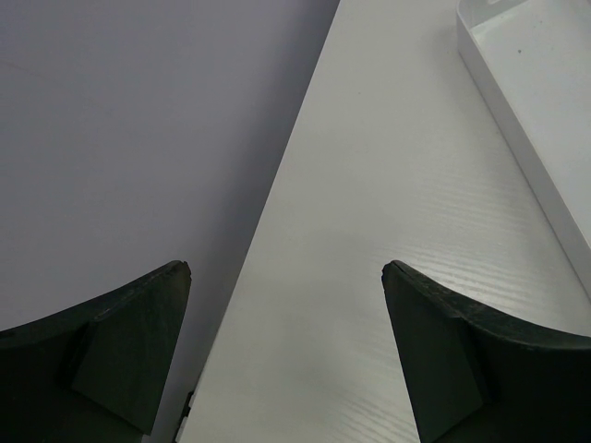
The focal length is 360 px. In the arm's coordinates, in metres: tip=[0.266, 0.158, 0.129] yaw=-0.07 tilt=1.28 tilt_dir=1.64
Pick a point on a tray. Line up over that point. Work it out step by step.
Tray: at (524, 48)
Where the gripper would land: (358, 302)
Error right in the picture ~ 0.127 m
Error up in the picture ~ 0.155 m
Picture right, in the arm's axes = (cos(yaw), sin(yaw)) = (cos(-0.07), sin(-0.07)) = (0.998, -0.070)
Picture up, in the arm's axes = (-sin(yaw), cos(yaw)) = (0.070, 0.998)
Move = error right * picture right + error up * picture up = 0.127 * (0.998, -0.070) + 0.155 * (0.070, 0.998) = (0.138, 0.146) m
Target = tip + move = (0.266, 0.158) + (0.138, 0.146) = (0.404, 0.304) m
Length of the move = sqrt(0.138**2 + 0.146**2) = 0.201 m
Lined up before moving (within 0.02 m)? 0.201 >= 0.02, so no
